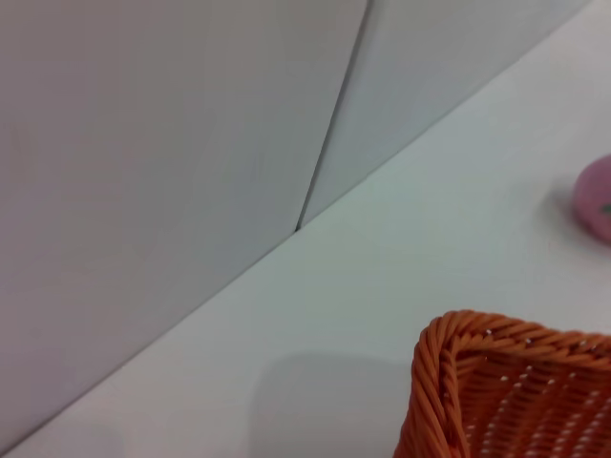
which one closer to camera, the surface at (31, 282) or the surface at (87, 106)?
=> the surface at (87, 106)
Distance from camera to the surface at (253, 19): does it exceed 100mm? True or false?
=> true
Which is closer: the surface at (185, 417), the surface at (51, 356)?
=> the surface at (51, 356)
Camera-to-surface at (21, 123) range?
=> 154mm
